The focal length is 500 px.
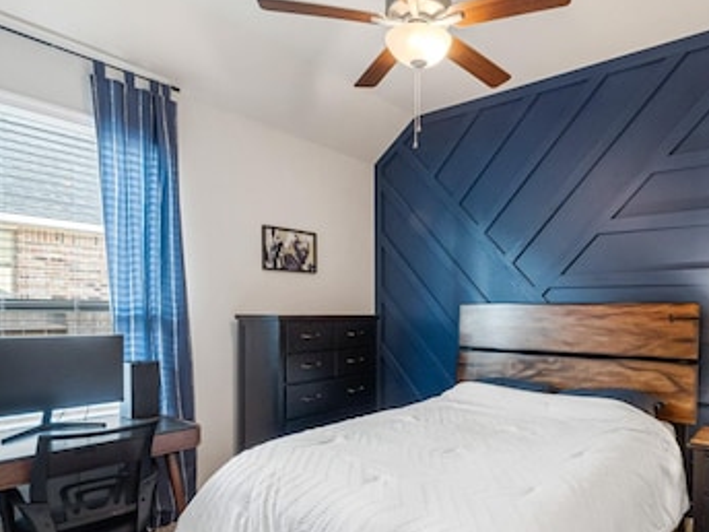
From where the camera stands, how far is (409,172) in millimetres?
4636

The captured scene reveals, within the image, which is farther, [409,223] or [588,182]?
[409,223]

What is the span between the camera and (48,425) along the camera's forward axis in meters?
2.90

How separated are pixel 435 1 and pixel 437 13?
0.05 metres

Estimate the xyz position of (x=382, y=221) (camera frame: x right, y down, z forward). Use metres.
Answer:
(0.33, -0.40, 4.89)

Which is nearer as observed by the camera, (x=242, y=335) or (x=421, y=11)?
(x=421, y=11)

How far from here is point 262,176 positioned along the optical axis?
4209mm

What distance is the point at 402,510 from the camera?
59.9 inches

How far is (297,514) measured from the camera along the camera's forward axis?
5.67 ft

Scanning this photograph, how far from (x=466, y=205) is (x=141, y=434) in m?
2.82

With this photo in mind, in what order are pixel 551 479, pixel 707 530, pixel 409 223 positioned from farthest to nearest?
pixel 409 223
pixel 707 530
pixel 551 479

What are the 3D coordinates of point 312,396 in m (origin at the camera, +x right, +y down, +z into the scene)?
(-0.27, 1.01, 3.85)

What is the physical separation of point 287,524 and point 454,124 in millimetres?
3474

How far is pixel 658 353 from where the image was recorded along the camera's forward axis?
2753 millimetres

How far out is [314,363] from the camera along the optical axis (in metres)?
3.89

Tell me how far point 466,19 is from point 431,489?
1.93m

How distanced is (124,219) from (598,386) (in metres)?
3.15

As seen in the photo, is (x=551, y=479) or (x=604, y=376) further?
(x=604, y=376)

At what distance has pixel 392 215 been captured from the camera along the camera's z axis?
4777 mm

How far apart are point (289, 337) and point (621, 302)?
2.35 m

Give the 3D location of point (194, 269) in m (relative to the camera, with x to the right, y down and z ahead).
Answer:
(-1.04, 0.05, 3.79)

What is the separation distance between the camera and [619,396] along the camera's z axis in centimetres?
268

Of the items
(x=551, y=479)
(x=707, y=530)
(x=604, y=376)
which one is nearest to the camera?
(x=551, y=479)
